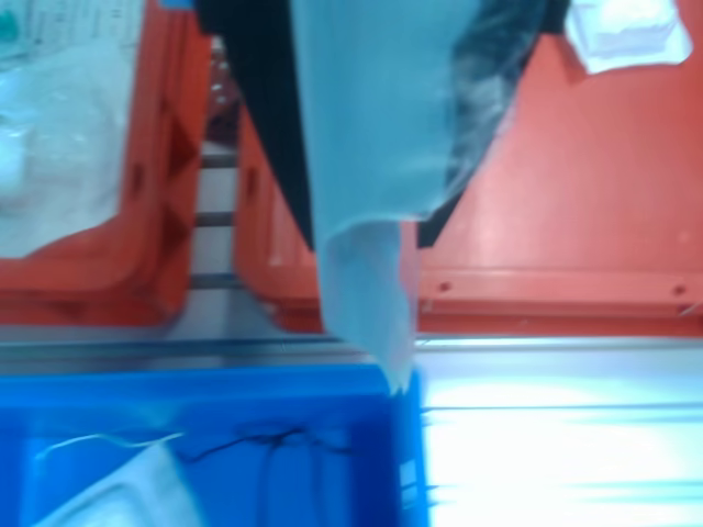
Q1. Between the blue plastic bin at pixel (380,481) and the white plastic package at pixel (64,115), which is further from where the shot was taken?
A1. The white plastic package.

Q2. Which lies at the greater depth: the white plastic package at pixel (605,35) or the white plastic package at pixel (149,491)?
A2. The white plastic package at pixel (605,35).

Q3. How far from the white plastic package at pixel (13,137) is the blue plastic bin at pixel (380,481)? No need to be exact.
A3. 28 centimetres.

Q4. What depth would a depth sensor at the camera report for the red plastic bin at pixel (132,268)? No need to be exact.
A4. 31 centimetres.

